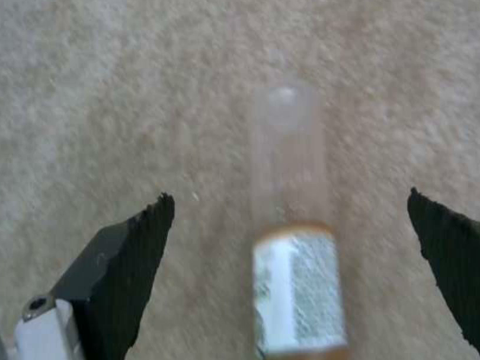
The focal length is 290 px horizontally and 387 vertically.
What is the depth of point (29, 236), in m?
0.230
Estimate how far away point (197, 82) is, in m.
0.258
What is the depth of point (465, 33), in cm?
24.9
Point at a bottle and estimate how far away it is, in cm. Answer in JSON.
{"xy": [301, 344], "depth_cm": 14.4}
